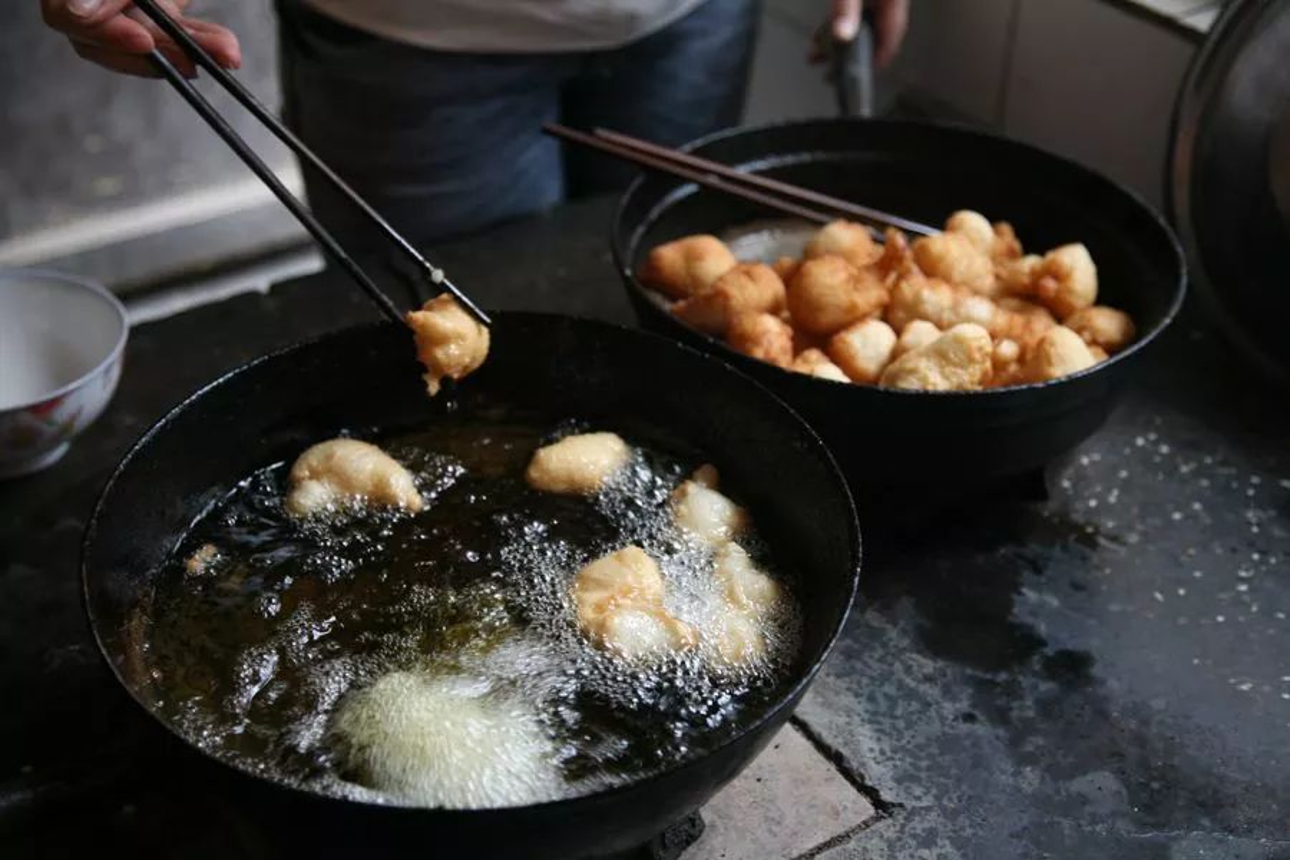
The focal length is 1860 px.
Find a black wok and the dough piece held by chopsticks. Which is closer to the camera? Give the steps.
Black wok: at (926, 197), depth ≈ 123.0 cm
Dough piece held by chopsticks: at (447, 341), depth ≈ 94.1 cm
Depths: 94.1 < 123.0
Closer: dough piece held by chopsticks
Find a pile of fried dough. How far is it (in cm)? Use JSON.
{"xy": [902, 306], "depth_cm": 108.4}
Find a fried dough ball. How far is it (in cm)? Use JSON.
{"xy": [446, 744], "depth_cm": 81.6}
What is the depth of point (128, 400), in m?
1.155
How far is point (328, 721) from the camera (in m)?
0.841
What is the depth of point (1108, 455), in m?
1.135
